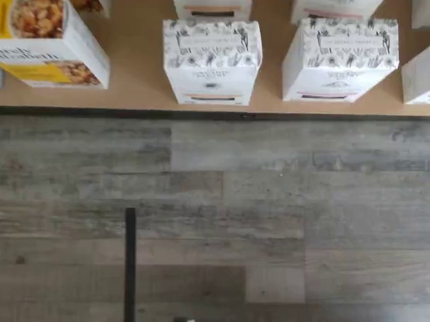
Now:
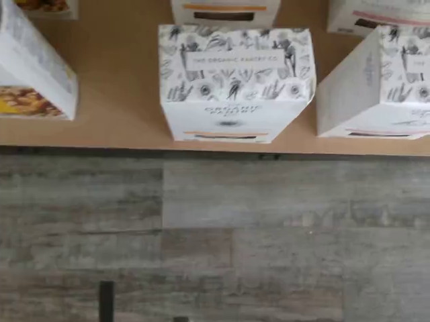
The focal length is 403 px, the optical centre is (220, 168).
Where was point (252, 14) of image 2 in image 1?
[233, 12]
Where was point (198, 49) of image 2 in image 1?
[187, 34]
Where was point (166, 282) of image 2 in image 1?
[173, 209]
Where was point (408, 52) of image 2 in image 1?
[321, 34]
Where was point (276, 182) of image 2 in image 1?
[256, 137]
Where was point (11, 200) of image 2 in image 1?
[61, 150]
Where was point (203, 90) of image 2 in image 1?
[190, 60]
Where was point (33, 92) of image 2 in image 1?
[83, 65]
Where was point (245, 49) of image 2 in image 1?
[216, 34]
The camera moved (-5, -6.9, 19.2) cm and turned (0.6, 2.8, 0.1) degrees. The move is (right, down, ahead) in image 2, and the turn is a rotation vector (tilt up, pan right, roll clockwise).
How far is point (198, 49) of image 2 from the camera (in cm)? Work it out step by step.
Match in image 1: (187, 34)
Lens distortion: small
Without the rotation = (187, 34) rotated by (-0.6, -2.8, -0.1) degrees = (167, 38)
Disparity in x = 167 - 198 = -31 px
Pixels from centre = 167 - 220 = -53 px
Depth = (focal length · move right - pixels from centre · move ahead) / disparity = (403 · (-5) - (-53) · 19.2) / (-31) = (-2015 - (-1017.6)) / (-31) = -997.4 / (-31) = 32.2 cm
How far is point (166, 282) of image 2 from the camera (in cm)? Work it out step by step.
Match in image 1: (173, 209)
Lens distortion: small
Without the rotation = (173, 209) rotated by (-0.6, -2.8, -0.1) degrees = (153, 214)
Disparity in y = 214 - 282 = -68 px
Pixels from centre = 214 - 168 = 46 px
Depth = (focal length · move down - pixels from centre · move ahead) / disparity = (403 · (-6.9) - 46 · 19.2) / (-68) = (-2780.7 - 883.2) / (-68) = -3663.9 / (-68) = 53.9 cm
